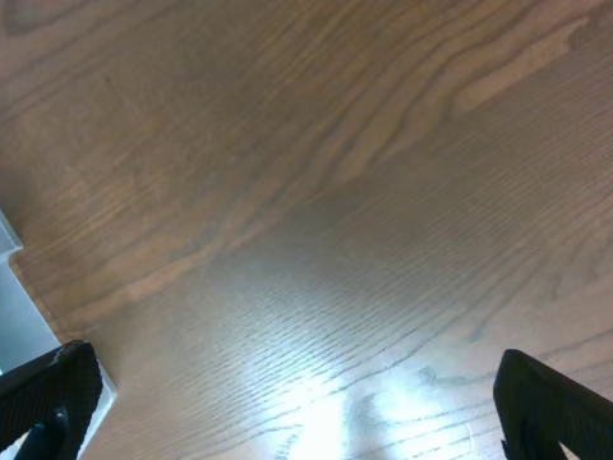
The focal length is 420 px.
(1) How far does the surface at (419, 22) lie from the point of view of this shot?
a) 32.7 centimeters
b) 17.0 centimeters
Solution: a) 32.7 centimeters
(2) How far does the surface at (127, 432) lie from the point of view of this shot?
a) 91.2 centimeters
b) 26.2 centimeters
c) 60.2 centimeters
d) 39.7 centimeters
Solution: d) 39.7 centimeters
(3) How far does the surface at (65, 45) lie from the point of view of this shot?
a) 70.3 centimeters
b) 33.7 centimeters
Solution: b) 33.7 centimeters
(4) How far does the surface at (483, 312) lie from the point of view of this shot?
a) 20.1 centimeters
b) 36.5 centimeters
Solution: b) 36.5 centimeters
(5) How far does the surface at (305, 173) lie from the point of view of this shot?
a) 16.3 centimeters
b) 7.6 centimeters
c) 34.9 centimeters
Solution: c) 34.9 centimeters
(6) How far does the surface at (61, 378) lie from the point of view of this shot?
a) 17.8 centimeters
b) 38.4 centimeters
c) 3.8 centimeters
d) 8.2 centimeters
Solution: d) 8.2 centimeters
